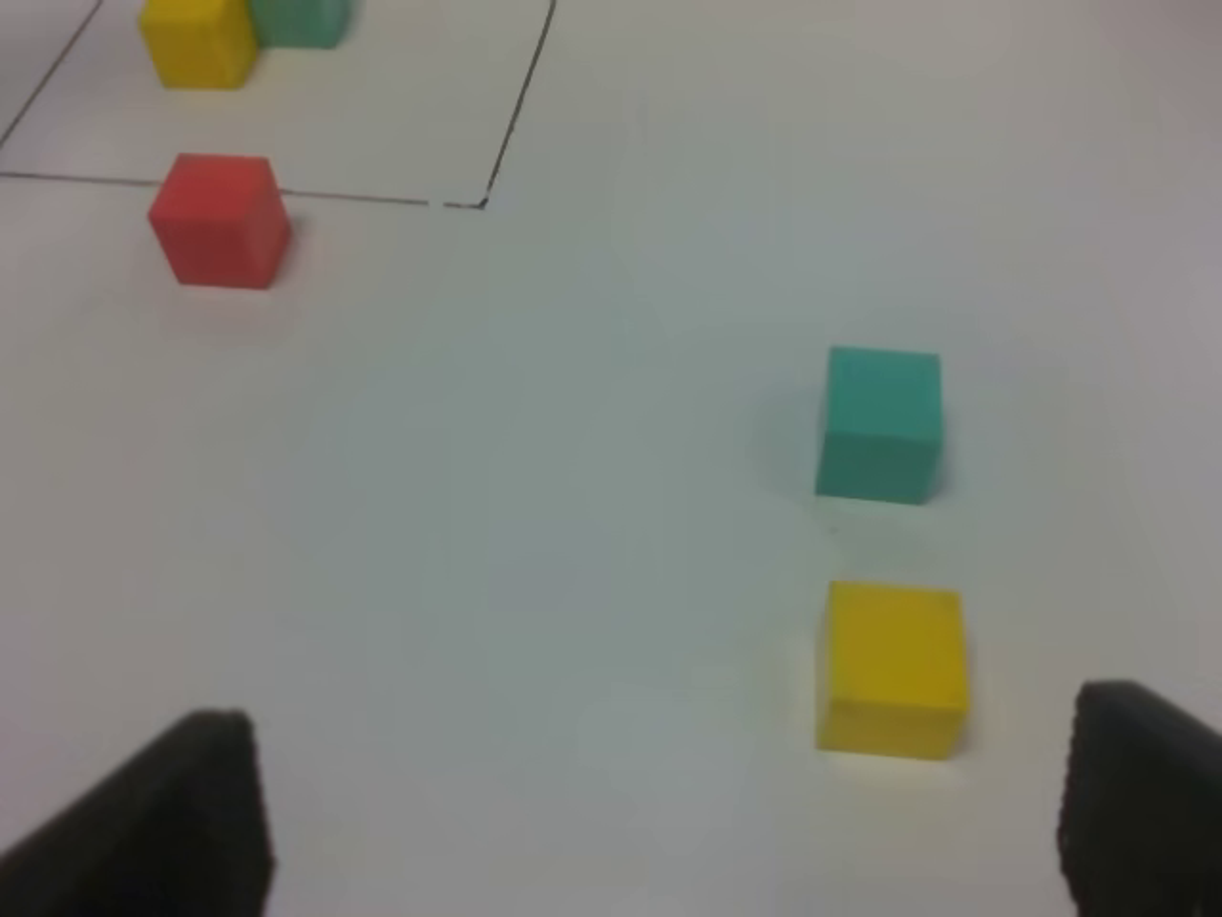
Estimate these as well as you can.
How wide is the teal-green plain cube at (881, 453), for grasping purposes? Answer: 3.9 cm
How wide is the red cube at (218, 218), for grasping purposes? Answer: 5.6 cm
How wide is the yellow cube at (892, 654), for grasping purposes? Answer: 4.2 cm
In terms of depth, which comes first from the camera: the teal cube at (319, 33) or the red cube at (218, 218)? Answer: the red cube
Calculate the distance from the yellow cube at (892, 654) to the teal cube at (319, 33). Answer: 44.9 cm
